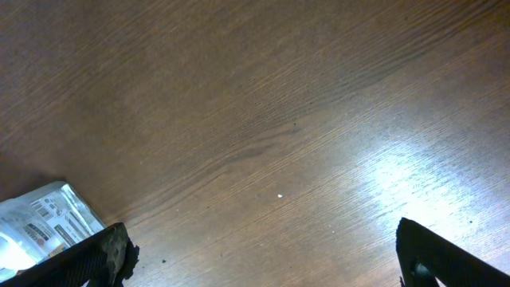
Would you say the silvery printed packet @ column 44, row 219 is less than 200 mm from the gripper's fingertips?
No
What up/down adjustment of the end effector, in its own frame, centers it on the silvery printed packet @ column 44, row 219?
Down by 108 mm
